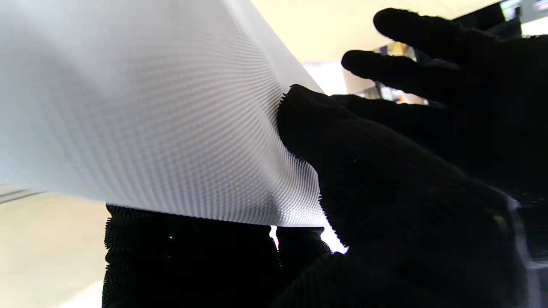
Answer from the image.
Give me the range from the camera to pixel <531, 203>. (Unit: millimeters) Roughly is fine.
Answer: Approximately 124 millimetres
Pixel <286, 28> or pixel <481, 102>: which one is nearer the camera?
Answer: Pixel <481, 102>
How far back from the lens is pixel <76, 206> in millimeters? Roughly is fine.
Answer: Approximately 395 millimetres
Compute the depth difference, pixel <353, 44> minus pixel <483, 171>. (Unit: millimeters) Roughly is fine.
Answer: Approximately 509 millimetres
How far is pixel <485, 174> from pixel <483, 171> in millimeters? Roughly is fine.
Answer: Approximately 2 millimetres
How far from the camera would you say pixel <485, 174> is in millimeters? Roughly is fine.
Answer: Approximately 136 millimetres
